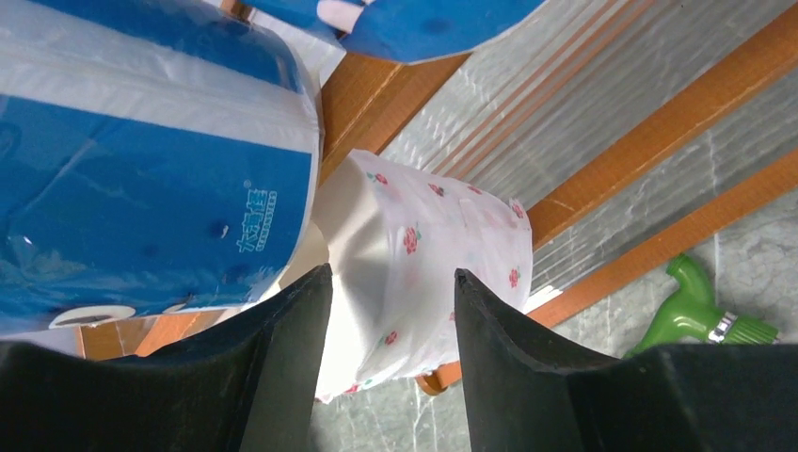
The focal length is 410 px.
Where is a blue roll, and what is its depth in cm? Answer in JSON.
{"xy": [151, 169], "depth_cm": 9.3}
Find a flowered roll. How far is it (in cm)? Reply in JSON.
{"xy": [423, 255], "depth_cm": 15.6}
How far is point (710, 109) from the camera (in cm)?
18.0
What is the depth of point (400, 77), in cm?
11.9
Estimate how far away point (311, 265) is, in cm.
16.5
